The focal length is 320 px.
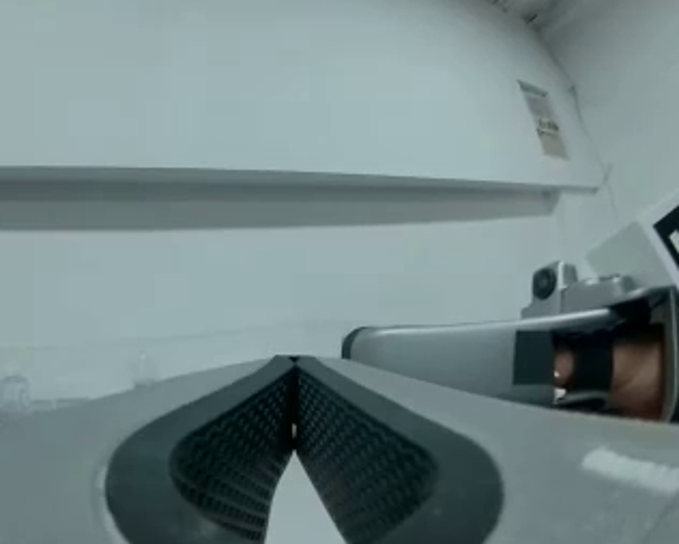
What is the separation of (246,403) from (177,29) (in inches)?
50.59

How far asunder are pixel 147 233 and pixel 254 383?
1.026 meters

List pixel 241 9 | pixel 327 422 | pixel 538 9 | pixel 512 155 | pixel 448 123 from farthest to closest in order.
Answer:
pixel 538 9 > pixel 512 155 > pixel 448 123 > pixel 241 9 > pixel 327 422

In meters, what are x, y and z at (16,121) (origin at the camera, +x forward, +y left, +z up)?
(0.609, 0.949, 0.392)

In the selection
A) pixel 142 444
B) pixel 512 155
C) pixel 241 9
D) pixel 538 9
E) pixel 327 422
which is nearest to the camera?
pixel 142 444

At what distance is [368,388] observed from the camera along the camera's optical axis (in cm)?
9.6

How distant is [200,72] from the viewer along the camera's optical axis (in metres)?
0.888

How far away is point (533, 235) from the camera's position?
74.27 inches

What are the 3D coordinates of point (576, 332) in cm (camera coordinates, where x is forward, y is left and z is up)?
(11.3, -8.9, -2.6)

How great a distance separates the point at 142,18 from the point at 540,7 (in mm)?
3062

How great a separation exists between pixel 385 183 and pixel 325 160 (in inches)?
13.15

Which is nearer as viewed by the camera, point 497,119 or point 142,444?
point 142,444

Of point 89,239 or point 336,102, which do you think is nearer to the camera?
point 89,239

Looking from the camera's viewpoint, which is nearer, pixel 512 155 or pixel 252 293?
pixel 252 293

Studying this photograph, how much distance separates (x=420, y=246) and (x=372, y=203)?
0.965ft

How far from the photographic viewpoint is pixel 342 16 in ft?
3.920

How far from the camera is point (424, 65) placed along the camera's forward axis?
54.90 inches

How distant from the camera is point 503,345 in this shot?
0.379ft

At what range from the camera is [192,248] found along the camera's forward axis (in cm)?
99.3

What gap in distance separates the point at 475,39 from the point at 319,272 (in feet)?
5.914

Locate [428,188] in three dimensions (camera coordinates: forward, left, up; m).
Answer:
(1.501, -0.432, 0.388)

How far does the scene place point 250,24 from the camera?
0.981m

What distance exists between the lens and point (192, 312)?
0.978 meters
